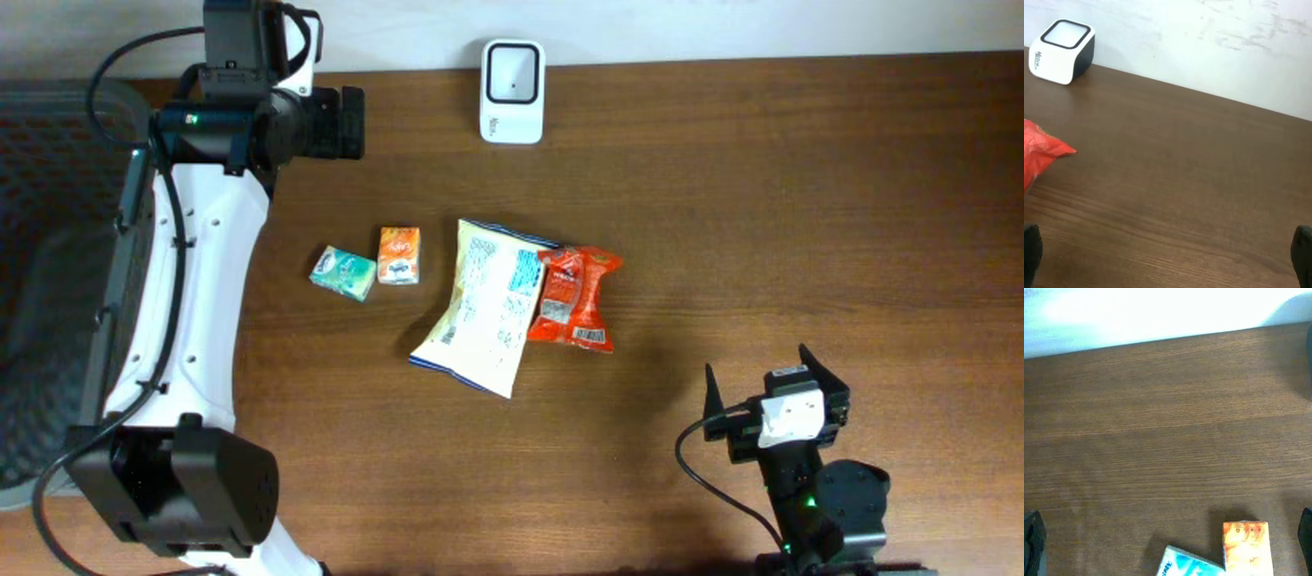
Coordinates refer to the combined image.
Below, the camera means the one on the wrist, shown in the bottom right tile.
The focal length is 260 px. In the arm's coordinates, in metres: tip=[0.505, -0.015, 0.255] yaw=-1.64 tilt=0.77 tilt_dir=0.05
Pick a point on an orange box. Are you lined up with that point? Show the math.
Orange box: pixel (1245, 545)
Where the gripper would land if it went straight down: (1195, 517)
Gap right in the image ~ 0.058 m
Gap up in the image ~ -0.031 m
Image right, in the arm's axes = (cos(yaw), sin(yaw)) = (cos(-1.64), sin(-1.64)) = (-0.069, -0.998)
Image up, in the arm's axes = (-sin(yaw), cos(yaw)) = (0.998, -0.069)
Move = gap right * image right + gap up * image up = 0.058 * (-0.069, -0.998) + (-0.031) * (0.998, -0.069) = (-0.035, -0.056) m
Goal = tip + move = (0.505, -0.015) + (-0.035, -0.056) = (0.470, -0.071) m
Length of the move = sqrt((-0.035)**2 + (-0.056)**2) = 0.066 m
Lined up (within 0.02 m)? 0.066 >= 0.02, so no
